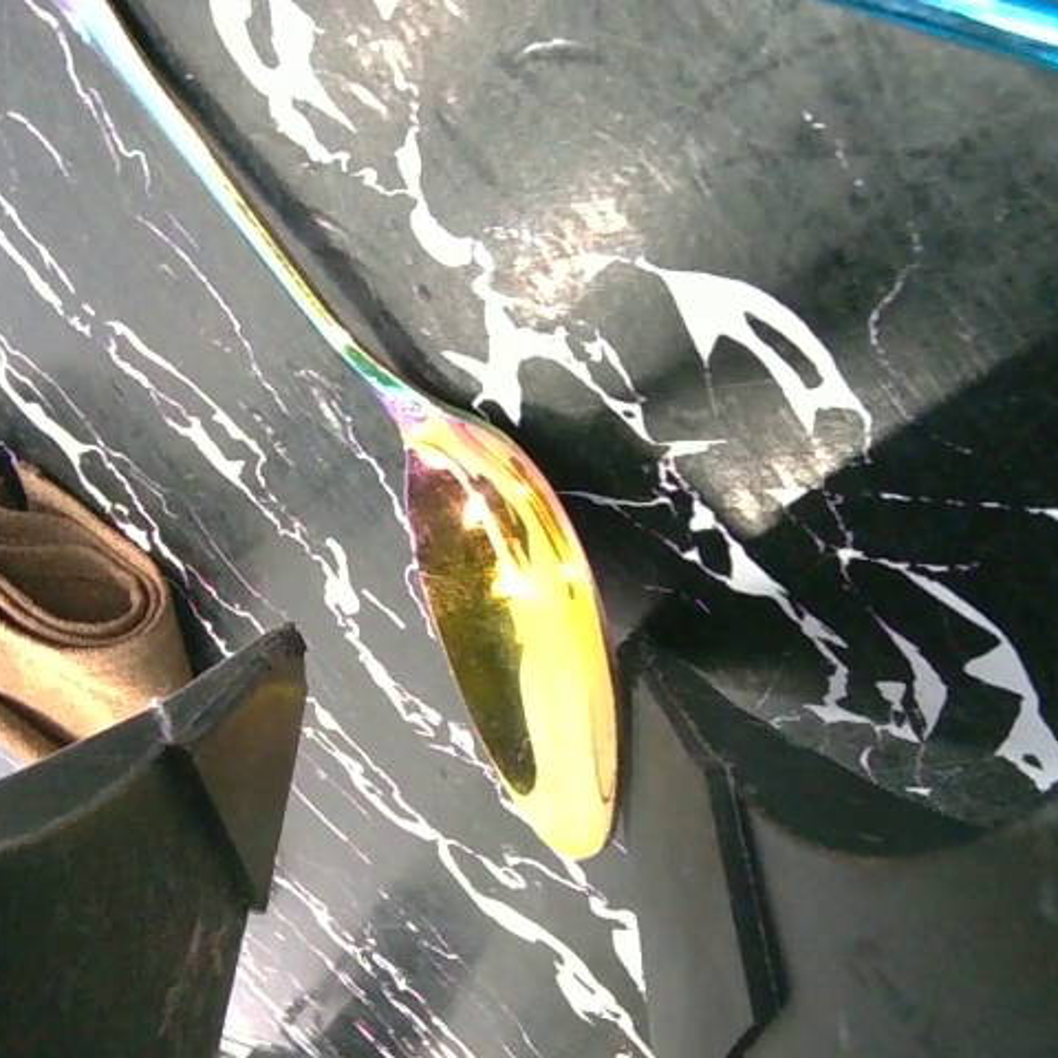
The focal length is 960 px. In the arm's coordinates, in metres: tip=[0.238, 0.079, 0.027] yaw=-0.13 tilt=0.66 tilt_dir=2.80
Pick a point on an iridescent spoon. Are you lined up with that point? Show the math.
Iridescent spoon: at (510, 589)
Where the gripper would land if it went straight down: (472, 631)
Error right in the picture ≈ 0.007 m
Error up in the picture ≈ 0.013 m
Picture right, in the arm's axes = (cos(yaw), sin(yaw)) = (cos(-0.13), sin(-0.13)) = (0.992, -0.130)
Picture up, in the arm's axes = (-sin(yaw), cos(yaw)) = (0.130, 0.992)
Move = error right × picture right + error up × picture up = 0.007 × (0.992, -0.130) + 0.013 × (0.130, 0.992) = (0.009, 0.012) m
Target = tip + move = (0.238, 0.079) + (0.009, 0.012) = (0.247, 0.091) m
Length of the move = √(0.009² + 0.012²) = 0.015 m
Lined up (within 0.02 m)? 0.015 < 0.02, so yes
